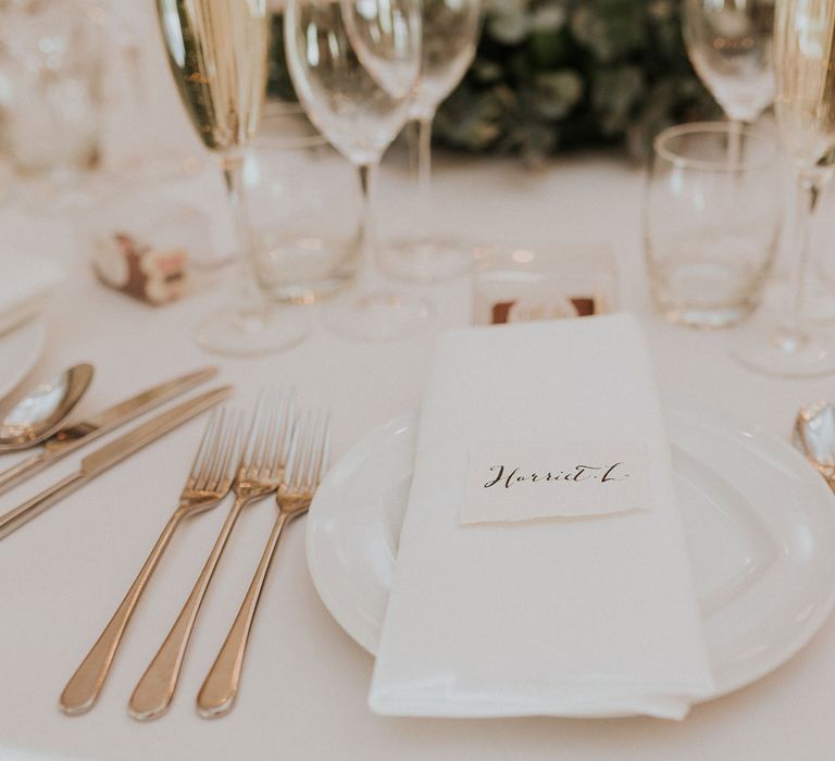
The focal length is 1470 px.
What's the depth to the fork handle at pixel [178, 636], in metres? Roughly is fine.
0.62

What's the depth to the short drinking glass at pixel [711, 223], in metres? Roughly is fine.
0.88

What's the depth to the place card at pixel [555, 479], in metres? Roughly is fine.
0.64

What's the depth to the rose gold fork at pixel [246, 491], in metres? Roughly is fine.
0.72

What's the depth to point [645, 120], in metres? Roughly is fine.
1.15

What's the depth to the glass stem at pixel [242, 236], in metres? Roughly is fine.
0.91

